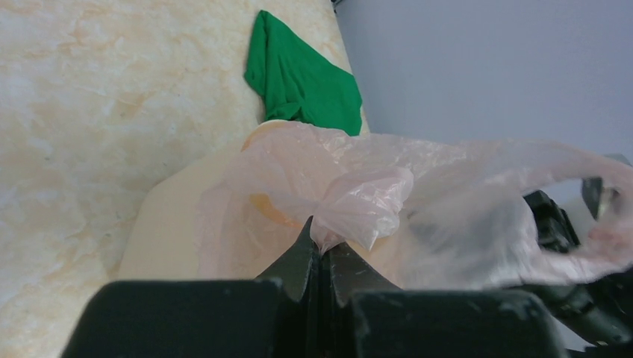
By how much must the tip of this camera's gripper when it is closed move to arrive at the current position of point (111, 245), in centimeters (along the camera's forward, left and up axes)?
(24.7, 26.1, -6.3)

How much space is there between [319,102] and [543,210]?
49.5cm

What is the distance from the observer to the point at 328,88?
70.9 cm

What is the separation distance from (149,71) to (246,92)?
163 mm

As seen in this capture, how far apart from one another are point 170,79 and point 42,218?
9.68 inches

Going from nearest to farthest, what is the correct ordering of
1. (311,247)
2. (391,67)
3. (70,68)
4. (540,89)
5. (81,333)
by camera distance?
(81,333) → (311,247) → (70,68) → (540,89) → (391,67)

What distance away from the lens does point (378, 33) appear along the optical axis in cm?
82.9

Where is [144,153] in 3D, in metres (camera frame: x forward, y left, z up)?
(0.440, 0.244, 0.035)

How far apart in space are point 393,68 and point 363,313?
2.845 feet

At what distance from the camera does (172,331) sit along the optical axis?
32mm

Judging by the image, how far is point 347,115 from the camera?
74.2cm

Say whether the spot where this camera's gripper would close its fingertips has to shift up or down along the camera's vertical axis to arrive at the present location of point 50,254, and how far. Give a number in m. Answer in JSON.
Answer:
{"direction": "down", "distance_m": 0.065}

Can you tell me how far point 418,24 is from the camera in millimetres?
758

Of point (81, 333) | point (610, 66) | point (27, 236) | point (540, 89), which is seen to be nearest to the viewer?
point (81, 333)

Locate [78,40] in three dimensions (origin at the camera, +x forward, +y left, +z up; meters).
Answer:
(0.404, 0.308, 0.176)

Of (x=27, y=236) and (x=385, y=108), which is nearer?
(x=27, y=236)

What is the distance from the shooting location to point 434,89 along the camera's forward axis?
0.776m

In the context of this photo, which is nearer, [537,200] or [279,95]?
[537,200]

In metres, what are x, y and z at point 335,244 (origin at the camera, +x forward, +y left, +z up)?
(0.110, -0.005, -0.022)

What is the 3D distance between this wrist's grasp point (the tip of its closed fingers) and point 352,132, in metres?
0.614

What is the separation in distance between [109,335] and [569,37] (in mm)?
788

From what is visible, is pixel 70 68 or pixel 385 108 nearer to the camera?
pixel 70 68

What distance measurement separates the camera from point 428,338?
0.104 feet

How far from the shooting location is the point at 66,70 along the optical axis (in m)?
0.390

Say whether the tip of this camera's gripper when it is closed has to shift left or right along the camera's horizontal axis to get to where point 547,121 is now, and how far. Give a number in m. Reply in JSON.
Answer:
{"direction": "right", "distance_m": 0.458}

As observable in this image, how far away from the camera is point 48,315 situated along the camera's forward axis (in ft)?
1.133

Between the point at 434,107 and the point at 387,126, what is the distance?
138 millimetres
